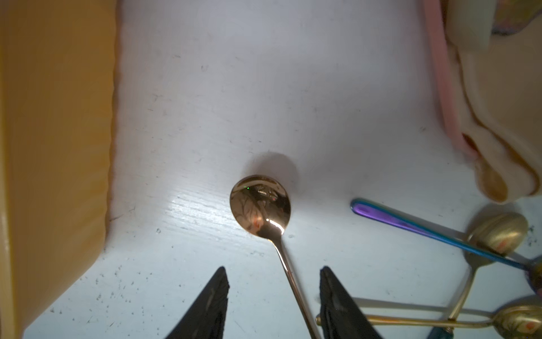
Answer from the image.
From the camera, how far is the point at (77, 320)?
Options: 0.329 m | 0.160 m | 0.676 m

0.160 m

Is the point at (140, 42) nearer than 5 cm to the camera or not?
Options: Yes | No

No

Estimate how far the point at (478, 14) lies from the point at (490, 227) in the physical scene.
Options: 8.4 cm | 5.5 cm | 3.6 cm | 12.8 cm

12.8 cm

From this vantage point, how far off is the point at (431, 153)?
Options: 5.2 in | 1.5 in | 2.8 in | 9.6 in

5.2 in

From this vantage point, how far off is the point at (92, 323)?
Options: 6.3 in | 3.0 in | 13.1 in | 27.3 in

6.3 in

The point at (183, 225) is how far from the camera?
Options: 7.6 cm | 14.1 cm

14.1 cm

